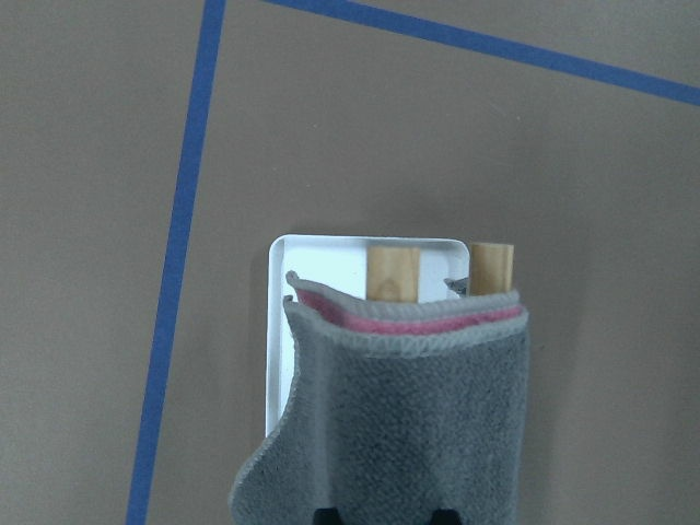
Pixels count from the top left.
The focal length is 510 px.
pixel (x=343, y=385) depth estimate (centimeters)	14.0
pixel (x=470, y=353) depth estimate (centimeters)	14.5
pixel (x=533, y=381) depth estimate (centimeters)	29.1
pixel (x=567, y=44) depth estimate (centimeters)	28.0
pixel (x=77, y=384) depth estimate (centimeters)	25.7
pixel (x=159, y=146) depth estimate (centimeters)	25.4
pixel (x=27, y=350) camera depth (centimeters)	25.3
line length pixel (x=567, y=44) to pixel (x=27, y=350) (centimeters)	32.6
